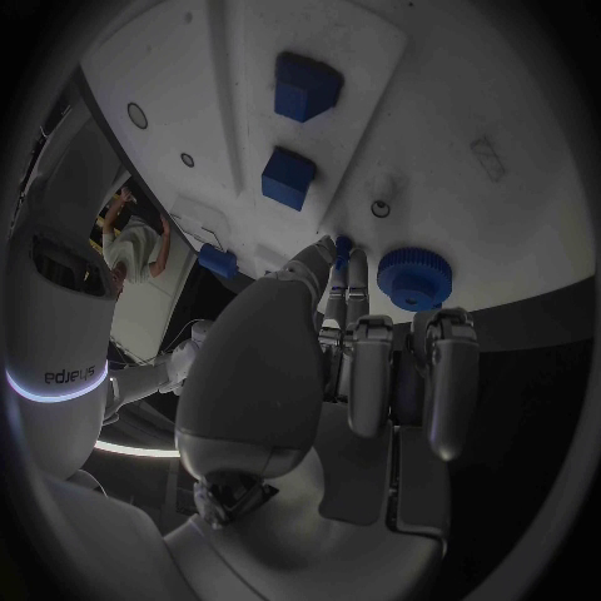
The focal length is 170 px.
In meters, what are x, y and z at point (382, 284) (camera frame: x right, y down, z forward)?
(0.065, -0.011, 0.133)

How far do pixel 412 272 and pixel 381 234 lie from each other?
3.0 cm

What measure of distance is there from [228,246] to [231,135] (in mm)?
169

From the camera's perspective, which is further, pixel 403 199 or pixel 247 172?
pixel 247 172

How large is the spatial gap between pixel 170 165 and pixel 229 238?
4.33 inches

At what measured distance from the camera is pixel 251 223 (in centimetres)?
15.4

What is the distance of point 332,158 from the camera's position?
0.066 metres

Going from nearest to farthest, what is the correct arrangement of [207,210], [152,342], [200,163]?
[200,163] < [207,210] < [152,342]

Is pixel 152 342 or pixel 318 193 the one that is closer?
pixel 318 193

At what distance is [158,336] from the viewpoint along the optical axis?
1142 millimetres

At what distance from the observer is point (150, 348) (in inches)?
43.54

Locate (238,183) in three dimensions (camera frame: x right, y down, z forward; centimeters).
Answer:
(-4.6, -6.7, 10.6)

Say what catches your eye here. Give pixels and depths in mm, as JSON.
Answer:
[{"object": "blue gear", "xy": [415, 277], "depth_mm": 104}]

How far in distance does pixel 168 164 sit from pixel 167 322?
1.529 metres

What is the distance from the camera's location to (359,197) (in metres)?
0.087

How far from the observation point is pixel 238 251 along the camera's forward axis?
22.9 cm

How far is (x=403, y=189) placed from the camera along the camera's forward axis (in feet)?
0.231

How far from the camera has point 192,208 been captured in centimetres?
14.9
